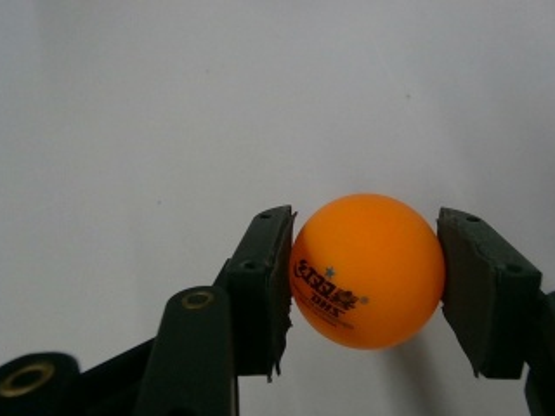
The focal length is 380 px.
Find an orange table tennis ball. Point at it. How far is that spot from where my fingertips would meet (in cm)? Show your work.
Where the fingertips would meet: at (357, 229), depth: about 11.2 cm
Orange table tennis ball: at (366, 266), depth: about 7.2 cm
Ahead = object depth - fingertip depth = 7.2 - 11.2 = -4.0 cm
Right of the fingertips: about -0.1 cm
Down from the fingertips: about 0.5 cm
Straight-line distance = sqrt(ahead^2 + right^2 + down^2) = sqrt((-4.0)^2 + (-0.1)^2 + 0.5^2) = 4.0 cm
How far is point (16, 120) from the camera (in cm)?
20.9
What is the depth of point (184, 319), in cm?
6.2
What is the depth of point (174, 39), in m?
0.21
